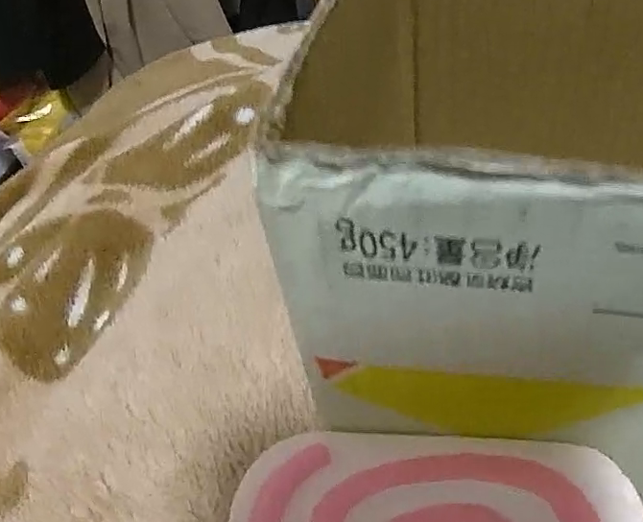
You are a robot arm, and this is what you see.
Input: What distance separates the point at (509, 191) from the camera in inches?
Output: Around 2.5 inches.
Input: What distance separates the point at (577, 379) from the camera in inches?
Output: Around 3.5 inches.
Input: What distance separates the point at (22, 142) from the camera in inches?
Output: Around 37.0 inches.
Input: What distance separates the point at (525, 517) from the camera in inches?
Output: Around 3.6 inches.
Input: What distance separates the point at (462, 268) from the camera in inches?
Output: Around 3.0 inches.
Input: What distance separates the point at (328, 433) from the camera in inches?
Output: Around 4.5 inches.
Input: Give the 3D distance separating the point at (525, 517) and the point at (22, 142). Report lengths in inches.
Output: Around 41.4 inches.
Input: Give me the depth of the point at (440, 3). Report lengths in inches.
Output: Around 7.2 inches.
